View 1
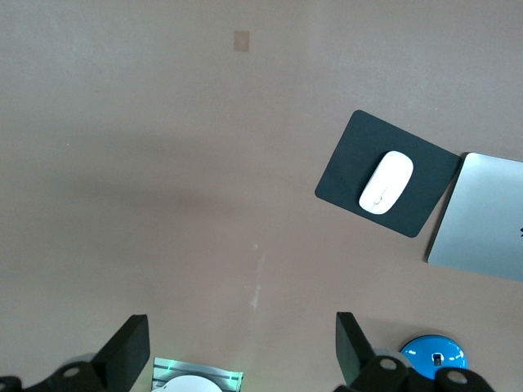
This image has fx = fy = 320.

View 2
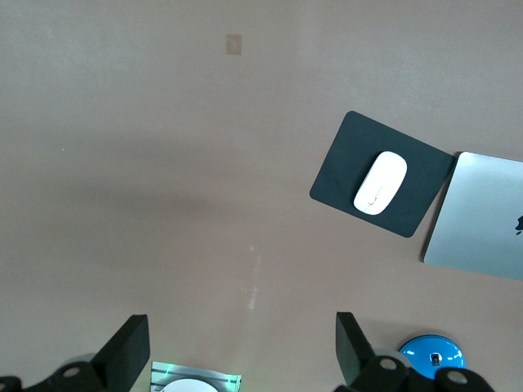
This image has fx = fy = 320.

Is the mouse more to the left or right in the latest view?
Right
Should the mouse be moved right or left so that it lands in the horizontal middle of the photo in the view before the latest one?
Left
